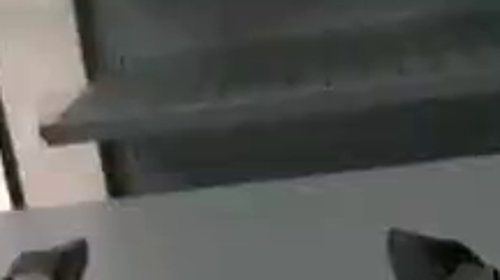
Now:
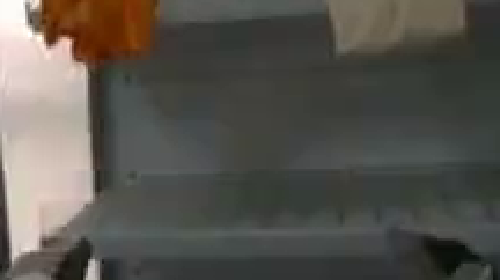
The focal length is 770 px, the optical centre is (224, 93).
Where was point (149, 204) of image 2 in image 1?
[141, 85]
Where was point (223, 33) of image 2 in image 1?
out of view
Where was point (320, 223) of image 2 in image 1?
[308, 84]
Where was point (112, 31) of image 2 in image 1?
out of view
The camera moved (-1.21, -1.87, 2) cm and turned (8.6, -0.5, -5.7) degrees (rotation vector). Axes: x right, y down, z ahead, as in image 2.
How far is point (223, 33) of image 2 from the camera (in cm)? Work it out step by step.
Same point in image 1: out of view, so can't triangulate
Estimated depth ~ 150.7 cm
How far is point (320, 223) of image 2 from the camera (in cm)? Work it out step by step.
Same point in image 1: (308, 84)
Lens distortion: small
Without the rotation = (308, 84) rotated by (-8.6, 0.5, 5.7) degrees = (310, 209)
Parallax in y = 209 - 223 = -14 px
Pixels from centre = 209 - 93 = 116 px
Depth = (focal length * move down - pixels from centre * move ahead) / parallax = (770 * (-1.87) - 116 * 2) / (-14) = (-1439.9 - 232) / (-14) = -1671.9 / (-14) = 119.4 cm
